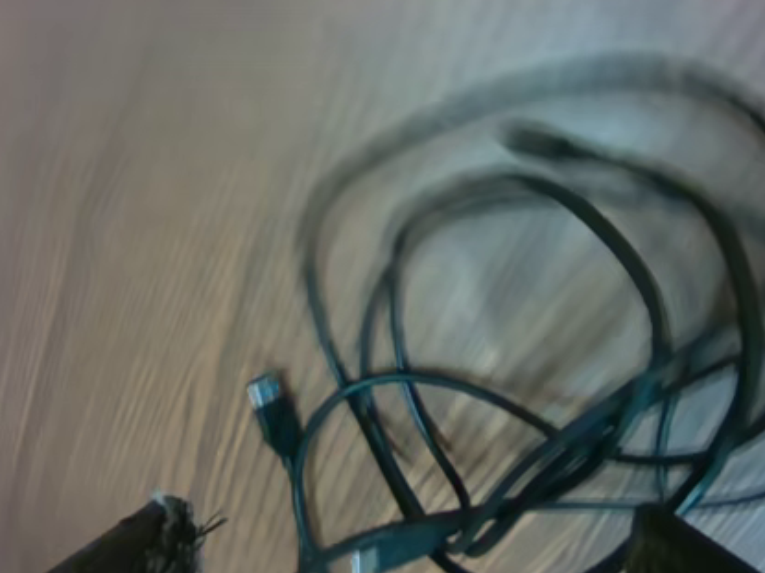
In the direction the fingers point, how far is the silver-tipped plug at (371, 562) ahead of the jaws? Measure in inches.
5.6 inches.
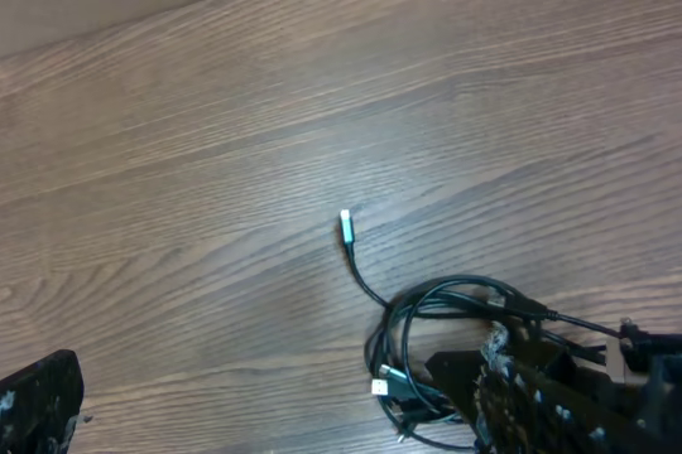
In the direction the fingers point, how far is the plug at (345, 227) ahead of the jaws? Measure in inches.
10.9 inches.
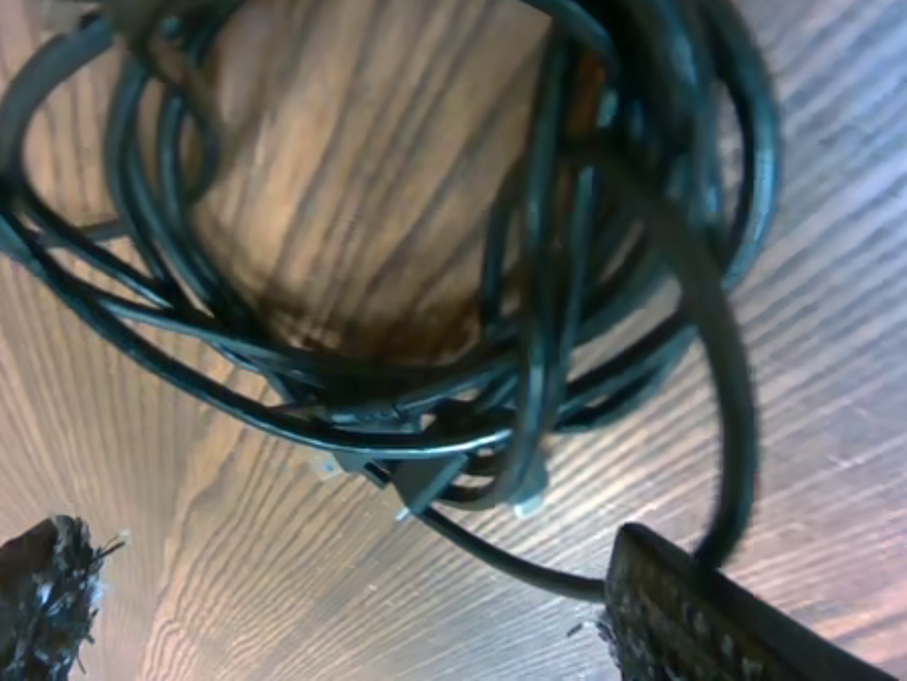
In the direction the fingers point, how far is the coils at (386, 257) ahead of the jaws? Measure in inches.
2.4 inches.
